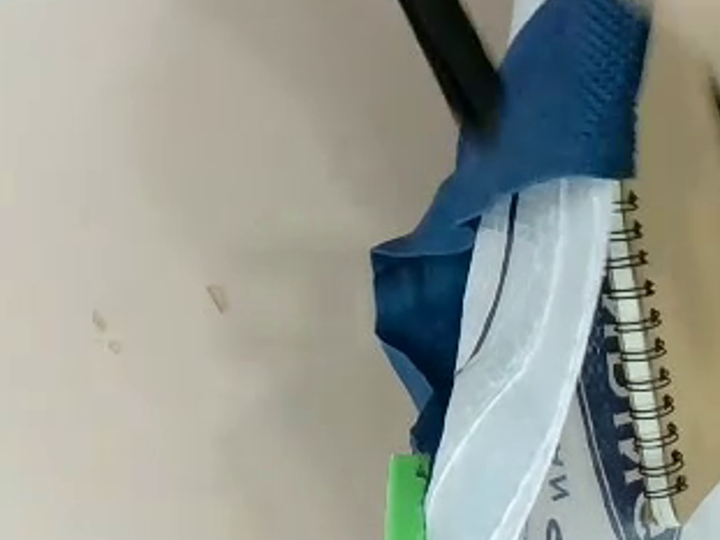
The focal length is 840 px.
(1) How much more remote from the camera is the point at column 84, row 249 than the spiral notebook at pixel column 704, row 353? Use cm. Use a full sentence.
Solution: Along the viewing axis, the point at column 84, row 249 lies beyond the spiral notebook at pixel column 704, row 353 by 12.9 centimeters.
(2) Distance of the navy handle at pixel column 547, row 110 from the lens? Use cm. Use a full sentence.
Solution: The camera sees the navy handle at pixel column 547, row 110 at a depth of 11.6 centimeters.
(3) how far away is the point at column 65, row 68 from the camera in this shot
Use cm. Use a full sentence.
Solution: The estimated depth of the point at column 65, row 68 from the camera is 37.9 centimeters.
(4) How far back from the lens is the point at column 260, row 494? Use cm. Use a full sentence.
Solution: The point at column 260, row 494 is at a depth of 36.2 centimeters.
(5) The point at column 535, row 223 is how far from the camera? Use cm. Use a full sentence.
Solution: The point at column 535, row 223 is at a depth of 11.6 centimeters.
